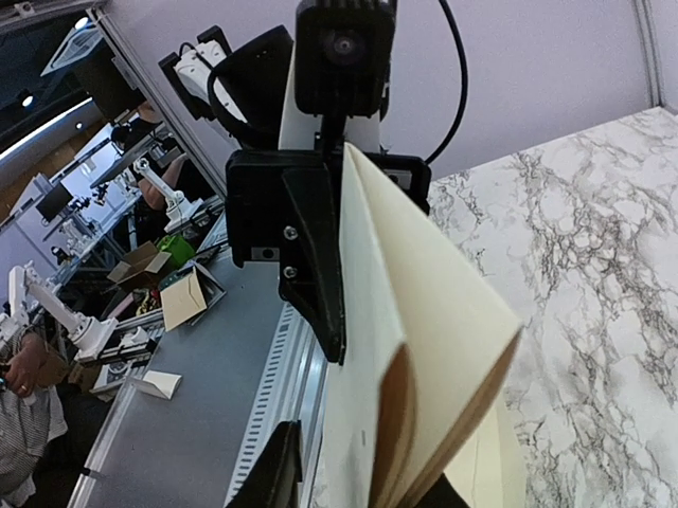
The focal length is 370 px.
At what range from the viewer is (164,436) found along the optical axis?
532 millimetres

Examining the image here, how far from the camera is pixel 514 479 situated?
0.259 metres

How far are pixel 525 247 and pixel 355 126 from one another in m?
0.401

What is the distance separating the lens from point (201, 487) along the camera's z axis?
1.368ft

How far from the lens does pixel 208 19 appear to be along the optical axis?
605 millimetres

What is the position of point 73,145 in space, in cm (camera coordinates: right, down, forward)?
(-341.6, -141.5, 389.7)

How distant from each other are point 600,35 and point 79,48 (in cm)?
484.5

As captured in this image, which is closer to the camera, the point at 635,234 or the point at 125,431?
the point at 635,234

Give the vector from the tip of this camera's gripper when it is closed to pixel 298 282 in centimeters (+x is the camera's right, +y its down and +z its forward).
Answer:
(-1.6, -3.8, 7.5)

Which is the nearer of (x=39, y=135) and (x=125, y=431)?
(x=125, y=431)

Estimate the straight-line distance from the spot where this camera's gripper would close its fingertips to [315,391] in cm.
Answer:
39.9

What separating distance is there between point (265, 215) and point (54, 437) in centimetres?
95.5

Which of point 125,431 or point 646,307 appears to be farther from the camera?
point 125,431

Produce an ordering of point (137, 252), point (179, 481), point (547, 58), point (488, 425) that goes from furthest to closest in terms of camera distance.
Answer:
point (137, 252) → point (547, 58) → point (179, 481) → point (488, 425)

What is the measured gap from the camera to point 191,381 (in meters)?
0.616

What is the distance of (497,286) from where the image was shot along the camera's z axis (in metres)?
0.442

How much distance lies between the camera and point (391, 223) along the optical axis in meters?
0.069

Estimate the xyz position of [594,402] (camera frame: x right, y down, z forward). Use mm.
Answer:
(254, 145, 266)

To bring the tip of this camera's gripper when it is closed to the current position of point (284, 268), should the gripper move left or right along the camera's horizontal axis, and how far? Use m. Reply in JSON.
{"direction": "left", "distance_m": 0.023}

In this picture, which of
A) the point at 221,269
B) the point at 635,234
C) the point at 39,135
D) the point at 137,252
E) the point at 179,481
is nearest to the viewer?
the point at 635,234

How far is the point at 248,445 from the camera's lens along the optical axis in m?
0.445

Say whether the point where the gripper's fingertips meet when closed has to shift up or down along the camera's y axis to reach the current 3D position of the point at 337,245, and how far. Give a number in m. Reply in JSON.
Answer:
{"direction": "up", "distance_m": 0.054}

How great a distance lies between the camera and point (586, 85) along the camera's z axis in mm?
567

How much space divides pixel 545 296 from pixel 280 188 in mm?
372

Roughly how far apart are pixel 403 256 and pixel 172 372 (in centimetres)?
73.5

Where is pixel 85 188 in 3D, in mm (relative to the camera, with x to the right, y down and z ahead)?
(-2667, -685, 3327)

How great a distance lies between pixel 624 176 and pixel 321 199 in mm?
562
